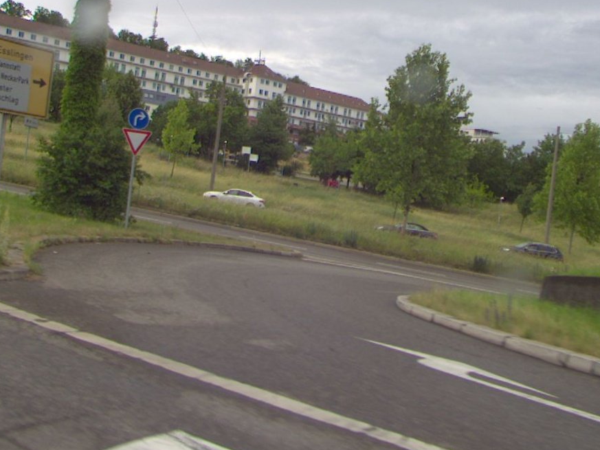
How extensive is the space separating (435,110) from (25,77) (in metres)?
24.5

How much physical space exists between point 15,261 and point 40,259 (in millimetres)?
2054

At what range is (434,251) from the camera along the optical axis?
1326 inches

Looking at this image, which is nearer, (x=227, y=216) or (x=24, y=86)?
(x=24, y=86)

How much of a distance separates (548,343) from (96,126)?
15870 millimetres

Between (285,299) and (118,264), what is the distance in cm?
315

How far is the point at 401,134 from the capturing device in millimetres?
33925

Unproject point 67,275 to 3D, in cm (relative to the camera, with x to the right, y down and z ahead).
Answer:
(-323, 66, 942)

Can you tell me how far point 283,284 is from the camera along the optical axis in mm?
13746

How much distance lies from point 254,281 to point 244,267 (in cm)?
340

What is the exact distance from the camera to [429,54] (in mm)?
36570

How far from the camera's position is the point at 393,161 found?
1357 inches

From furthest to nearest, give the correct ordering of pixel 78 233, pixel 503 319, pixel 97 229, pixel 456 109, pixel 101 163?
pixel 456 109 → pixel 101 163 → pixel 97 229 → pixel 78 233 → pixel 503 319

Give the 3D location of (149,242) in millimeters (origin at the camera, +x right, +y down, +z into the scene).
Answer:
(-4243, 457, 19139)

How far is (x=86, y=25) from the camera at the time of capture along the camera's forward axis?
20.3 m

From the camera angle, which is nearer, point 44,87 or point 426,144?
point 44,87

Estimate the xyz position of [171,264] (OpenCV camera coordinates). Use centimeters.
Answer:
(-253, 75, 1339)

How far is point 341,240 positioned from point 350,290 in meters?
17.8

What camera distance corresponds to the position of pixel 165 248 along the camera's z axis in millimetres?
18187

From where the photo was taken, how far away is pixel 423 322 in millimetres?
10948

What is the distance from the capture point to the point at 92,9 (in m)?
20.3

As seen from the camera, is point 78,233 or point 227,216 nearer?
point 78,233

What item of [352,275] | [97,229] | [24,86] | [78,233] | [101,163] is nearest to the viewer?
[24,86]
